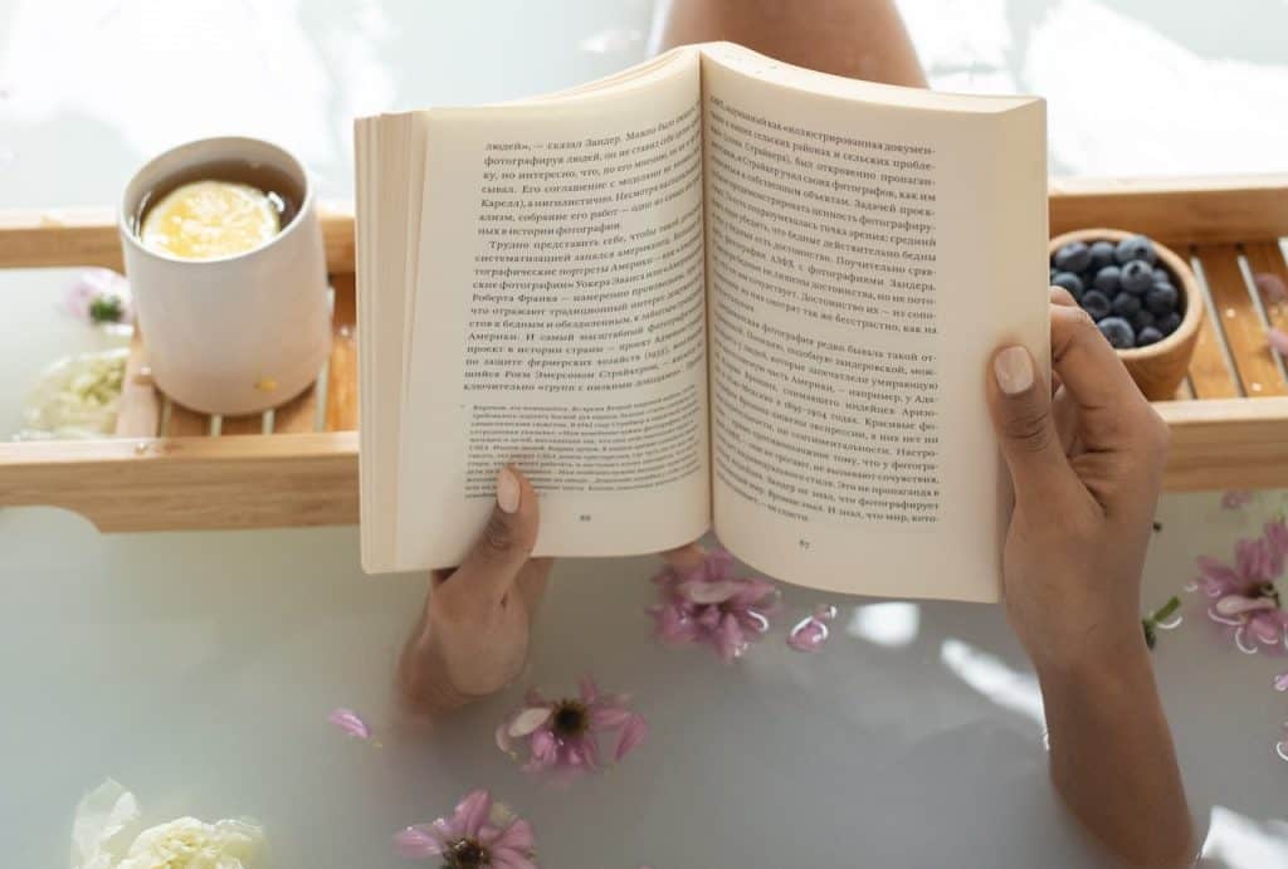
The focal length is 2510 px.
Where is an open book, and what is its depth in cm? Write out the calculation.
Position in the image: (701, 321)
Edge pixels: (361, 321), (1047, 316)
Size in pixels = sqrt((1047 - 361)**2 + (321 - 316)**2) = 686 px
Actual size ~ 24.2 cm
Depth = focal length * actual size / size in pixels = 2510 * 24.2 / 686 = 88.5 cm
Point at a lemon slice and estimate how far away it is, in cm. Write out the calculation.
Position in the image: (210, 220)
Edge pixels: (144, 228), (277, 213)
Size in pixels = sqrt((277 - 144)**2 + (228 - 213)**2) = 134 px
Actual size ~ 5.7 cm
Depth = focal length * actual size / size in pixels = 2510 * 5.7 / 134 = 106.8 cm
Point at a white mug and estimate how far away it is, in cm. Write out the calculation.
Position in the image: (232, 296)
Edge pixels: (206, 140), (248, 413)
Size in pixels = sqrt((248 - 206)**2 + (413 - 140)**2) = 276 px
Actual size ~ 11.6 cm
Depth = focal length * actual size / size in pixels = 2510 * 11.6 / 276 = 105.5 cm
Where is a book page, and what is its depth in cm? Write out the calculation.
Position in the image: (866, 323)
Edge pixels: (862, 84), (873, 594)
Size in pixels = sqrt((873 - 862)**2 + (594 - 84)**2) = 510 px
Actual size ~ 17.9 cm
Depth = focal length * actual size / size in pixels = 2510 * 17.9 / 510 = 88.1 cm
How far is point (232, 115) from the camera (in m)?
1.350
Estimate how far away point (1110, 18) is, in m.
1.400
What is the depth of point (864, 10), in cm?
113.0
